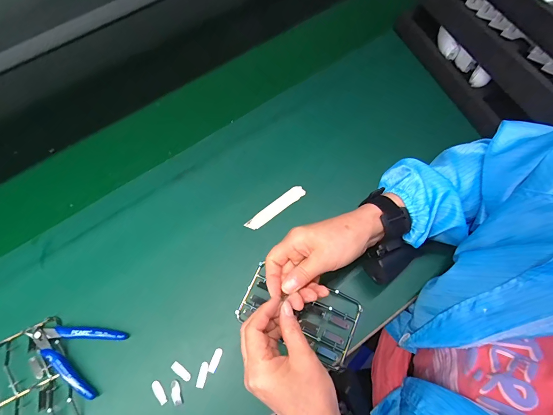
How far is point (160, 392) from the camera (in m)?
0.36
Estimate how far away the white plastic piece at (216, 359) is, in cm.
37.7
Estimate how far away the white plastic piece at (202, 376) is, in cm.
37.2
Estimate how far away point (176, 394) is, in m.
0.36
